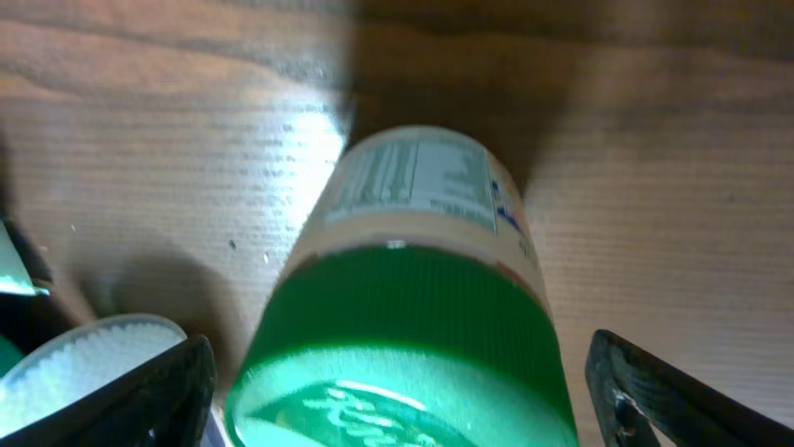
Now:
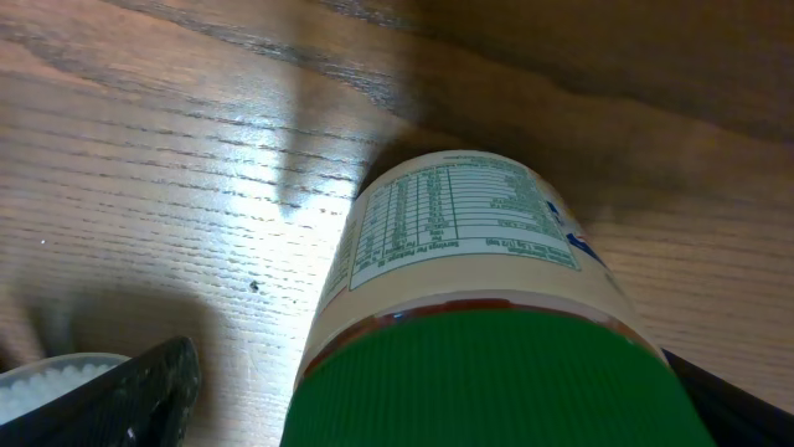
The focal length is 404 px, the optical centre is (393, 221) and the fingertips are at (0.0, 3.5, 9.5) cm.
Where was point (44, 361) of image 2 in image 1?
[96, 323]
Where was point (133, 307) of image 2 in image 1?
[149, 273]
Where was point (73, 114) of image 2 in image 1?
[67, 123]
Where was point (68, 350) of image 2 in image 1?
[112, 311]
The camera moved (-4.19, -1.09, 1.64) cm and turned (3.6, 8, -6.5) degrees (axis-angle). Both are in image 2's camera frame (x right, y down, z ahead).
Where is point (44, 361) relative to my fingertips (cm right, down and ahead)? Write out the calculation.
In image 1: (96, 323)
Lens distortion: small
With the camera's turn undone = (96, 323) rotated by (-3.6, -8, 6.5) degrees = (-21, 322)
Parallax in x = -21 − 44 = -65 px
Pixels from centre = -21 − 393 = -414 px
Depth = (focal length × move right − pixels from centre × move ahead) / parallax = (404 × (-4.19) − (-414) × 1.64) / (-65) = (-1692.76 − (-678.96)) / (-65) = -1013.8 / (-65) = 15.6 cm
Right of the camera ≈ -13.7 cm
Down from the camera ≈ 5.4 cm
Offset = (right, down, depth) − fingertips = (-13.7, 5.4, 15.6) − (0.0, 3.5, 9.5) = (-13.7, 1.9, 6.1) cm
Would the fingertips close on that exact spot? no
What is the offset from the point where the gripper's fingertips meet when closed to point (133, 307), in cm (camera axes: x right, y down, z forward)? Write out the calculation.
In image 1: (149, 273)
Lens distortion: small
With the camera's turn undone = (149, 273) rotated by (-3.6, -8, 6.5) degrees = (55, 271)
Parallax in x = 55 − 133 = -78 px
Pixels from centre = 55 − 393 = -338 px
Depth = (focal length × move right − pixels from centre × move ahead) / parallax = (404 × (-4.19) − (-338) × 1.64) / (-78) = (-1692.76 − (-554.32)) / (-78) = -1138.44 / (-78) = 14.6 cm
Right of the camera = (x − centre x) × depth / focal length = (133 − 393) × 14.6 / 404 = -9.4 cm
Down from the camera = (y − centre y) × depth / focal length = (307 − 221) × 14.6 / 404 = 3.1 cm
Offset = (right, down, depth) − fingertips = (-9.4, 3.1, 14.6) − (0.0, 3.5, 9.5) = (-9.4, -0.4, 5.1) cm
Would the fingertips close on that exact spot? no
